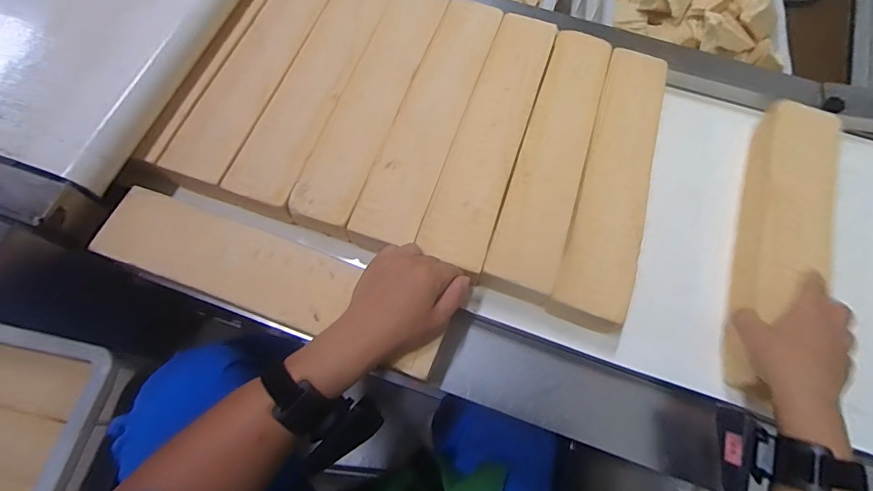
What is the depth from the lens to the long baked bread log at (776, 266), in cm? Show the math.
Opposite edges: (802, 104), (764, 399)
Physical span across the line of sight ~ 33.5 cm
Span in the image = sqrt((802 - 764)**2 + (399 - 104)**2) = 297 px
Focal length ~ 450 px
Depth = focal length * physical span / span in the image = 450 * 33.5 / 297 = 50.8 cm
